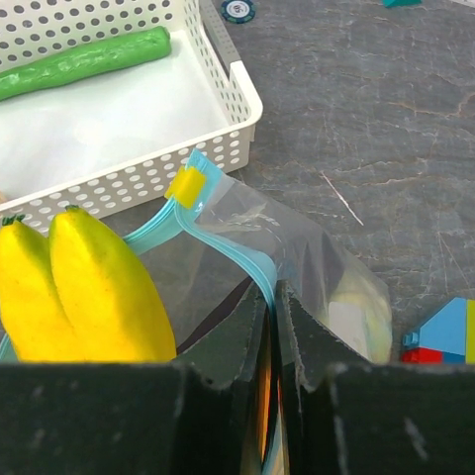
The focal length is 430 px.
Depth reading at the green cucumber, in mm? Tell me briefly.

The depth is 433 mm.

With the gripper opened to 20 mm, will the blue block at (445, 327) fit between the fingers? Write 1 for yes and 0 for no.

0

At what distance from the camera does the blue block at (445, 327) appear, in mm? Tell me briefly.

It's 350 mm away.

